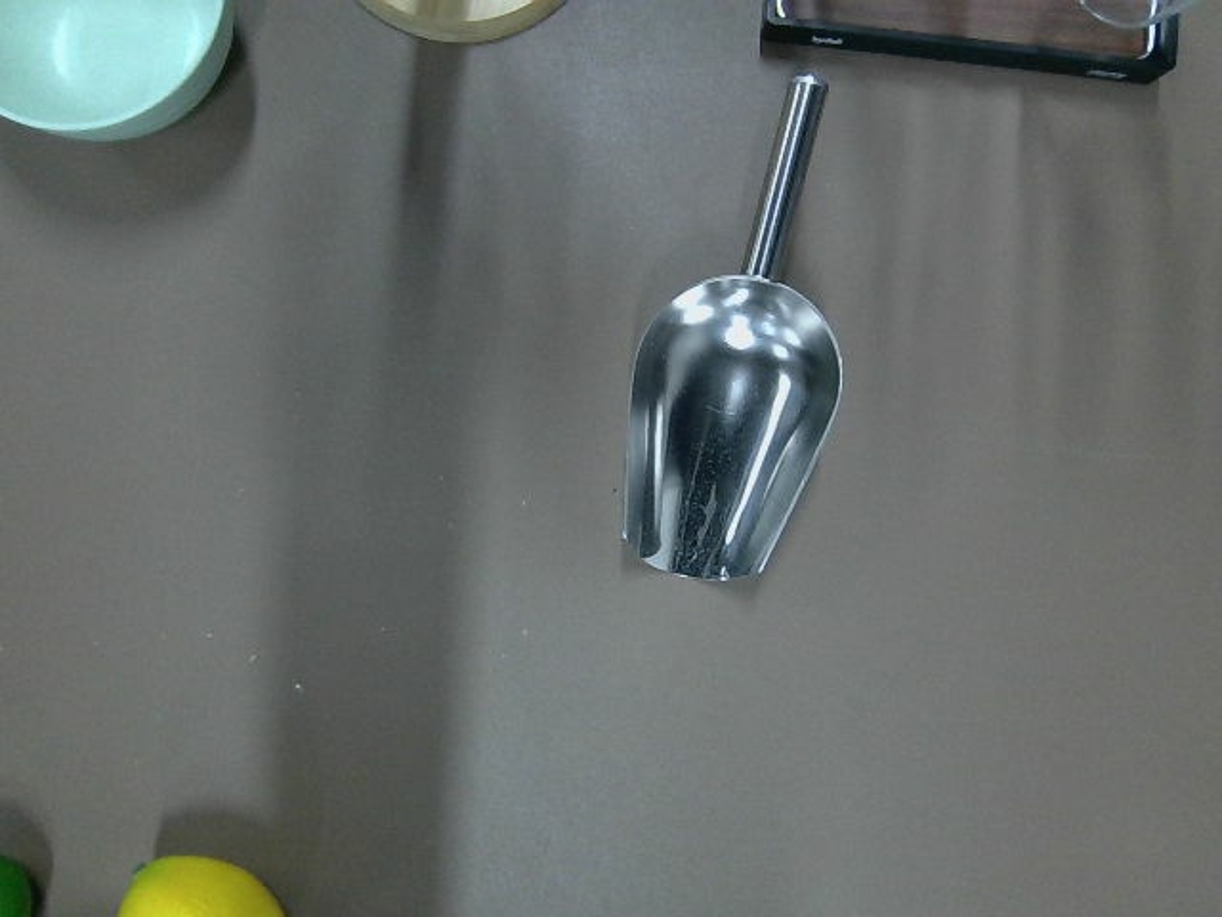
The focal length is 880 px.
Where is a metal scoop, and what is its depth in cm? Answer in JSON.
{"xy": [736, 381], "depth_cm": 42.3}
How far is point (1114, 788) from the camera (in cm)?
45.0
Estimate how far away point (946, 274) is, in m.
0.460
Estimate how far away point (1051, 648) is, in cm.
45.2
